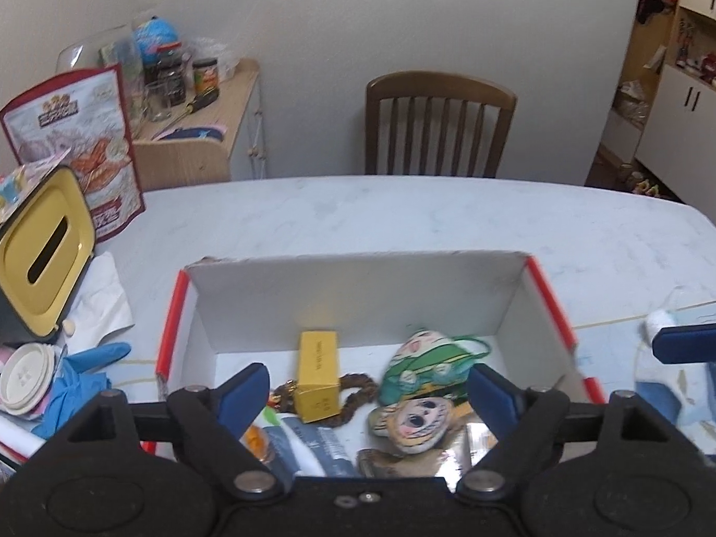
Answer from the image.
- Compared with 50mm, is the yellow carton at x=316, y=395 narrower?
- Yes
- Measured from the camera's view, what's the offset of the box at x=235, y=315 from the yellow carton at x=316, y=395 in left/right, up/down and forward/back?
- Left: 72mm, up: 53mm, forward: 38mm
